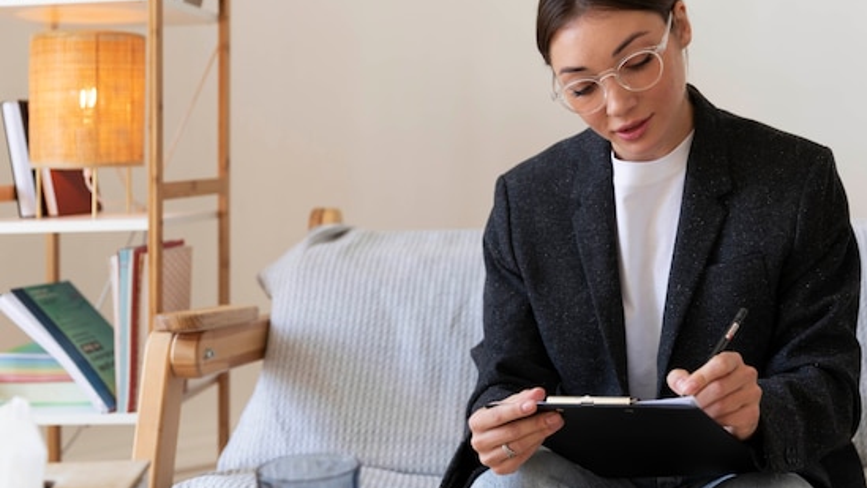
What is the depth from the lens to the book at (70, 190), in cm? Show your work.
Edges: (42, 193), (92, 193)
Actual size across the view ≈ 9.0 cm
Apparent size = 92 - 42 = 50 px
Focal length ≈ 1250 px
Distance from the camera = focal length · actual size / apparent size = 1250 · 9.0 / 50 = 225.0 cm
